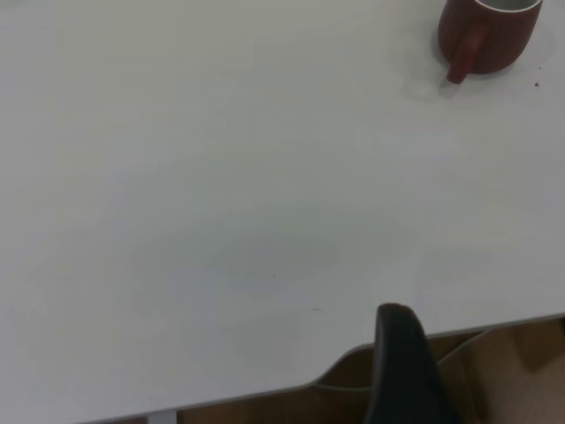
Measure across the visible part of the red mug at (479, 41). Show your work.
Actual span ≈ 8.4 cm
Endpoints: (439, 41), (527, 41)
Span in the image = 527 - 439 = 88 px
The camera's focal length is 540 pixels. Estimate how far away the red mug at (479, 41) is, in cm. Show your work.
Distance = focal length × actual span / span in the image = 540 × 8.4 / 88 = 51.5 cm
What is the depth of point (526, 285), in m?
0.47
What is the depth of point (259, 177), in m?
0.53
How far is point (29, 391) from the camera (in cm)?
44.6
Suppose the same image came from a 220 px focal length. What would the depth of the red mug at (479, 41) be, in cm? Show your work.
Distance = focal length × actual span / span in the image = 220 × 8.4 / 88 = 21.0 cm
